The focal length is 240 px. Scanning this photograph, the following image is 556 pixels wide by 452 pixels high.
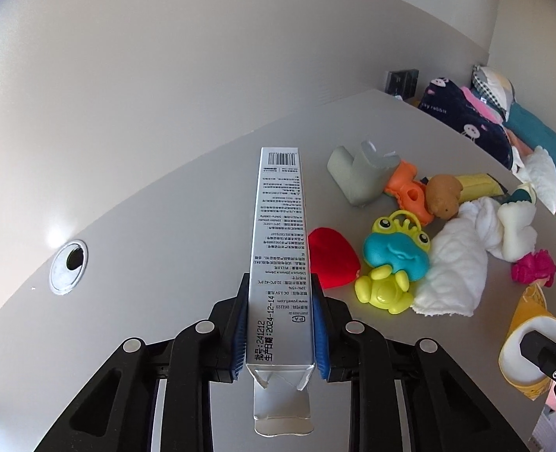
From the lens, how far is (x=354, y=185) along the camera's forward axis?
7.73 inches

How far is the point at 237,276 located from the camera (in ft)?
0.583

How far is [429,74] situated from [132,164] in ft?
2.685

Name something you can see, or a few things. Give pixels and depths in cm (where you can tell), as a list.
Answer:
- round metal cable grommet (68, 267)
- glossy plastic frog toy (392, 263): 15.4 cm

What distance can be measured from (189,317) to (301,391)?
103 mm

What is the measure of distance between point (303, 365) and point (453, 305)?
4.41 inches

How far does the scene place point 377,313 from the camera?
15.6 cm

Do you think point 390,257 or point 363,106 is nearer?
point 390,257

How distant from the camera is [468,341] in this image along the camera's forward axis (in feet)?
0.435

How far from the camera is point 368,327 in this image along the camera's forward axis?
0.075 metres

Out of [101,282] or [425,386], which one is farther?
[101,282]

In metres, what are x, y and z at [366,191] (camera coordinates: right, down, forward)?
(0.074, -0.030, 0.192)

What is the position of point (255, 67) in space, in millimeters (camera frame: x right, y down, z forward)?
(-27, -186, 238)

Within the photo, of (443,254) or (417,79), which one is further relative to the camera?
(417,79)

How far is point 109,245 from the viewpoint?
195 millimetres

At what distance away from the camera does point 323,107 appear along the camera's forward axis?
1.124 ft

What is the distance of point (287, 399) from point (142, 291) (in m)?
0.142

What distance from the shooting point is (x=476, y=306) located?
0.396 feet
